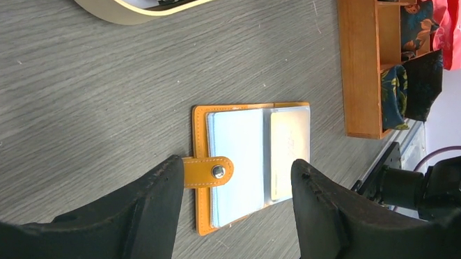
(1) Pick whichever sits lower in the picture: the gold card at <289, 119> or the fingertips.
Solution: the fingertips
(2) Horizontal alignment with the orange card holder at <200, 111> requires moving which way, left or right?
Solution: left
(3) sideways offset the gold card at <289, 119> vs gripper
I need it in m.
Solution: right by 0.050 m
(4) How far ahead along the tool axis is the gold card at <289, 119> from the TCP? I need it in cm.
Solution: 11.3 cm
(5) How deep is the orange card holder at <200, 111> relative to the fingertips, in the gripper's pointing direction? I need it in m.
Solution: 0.075 m
